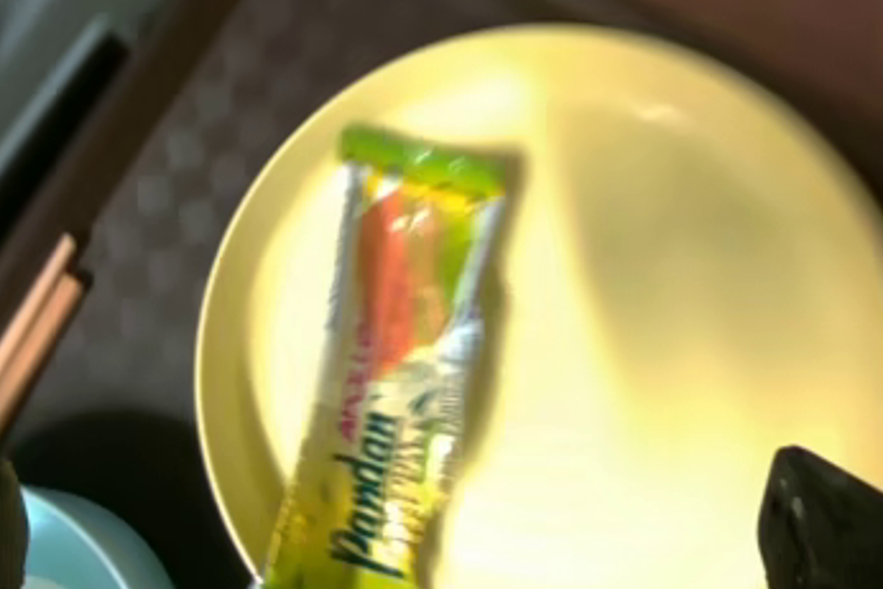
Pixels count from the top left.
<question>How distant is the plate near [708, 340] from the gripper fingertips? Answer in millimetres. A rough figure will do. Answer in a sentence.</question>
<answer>The gap between the jaw tips and the plate near [708, 340] is about 159 millimetres.</answer>
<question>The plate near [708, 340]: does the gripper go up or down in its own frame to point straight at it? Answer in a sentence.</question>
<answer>In the gripper's own frame, pointing straight at the plate near [708, 340] requires the gripper to move down.</answer>
